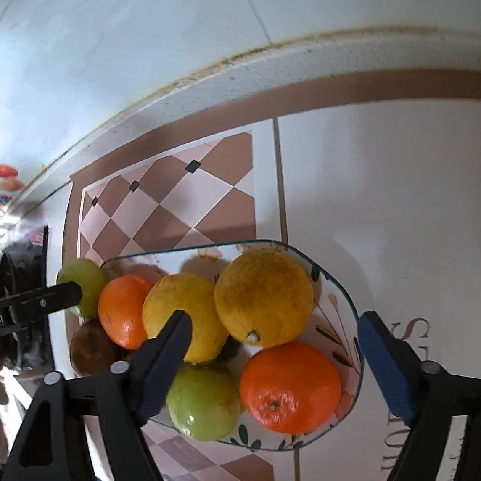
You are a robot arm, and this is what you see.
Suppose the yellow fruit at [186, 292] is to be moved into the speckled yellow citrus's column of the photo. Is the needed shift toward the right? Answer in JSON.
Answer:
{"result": "yes"}
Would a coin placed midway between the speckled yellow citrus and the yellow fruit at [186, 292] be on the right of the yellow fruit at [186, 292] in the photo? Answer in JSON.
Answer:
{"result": "yes"}
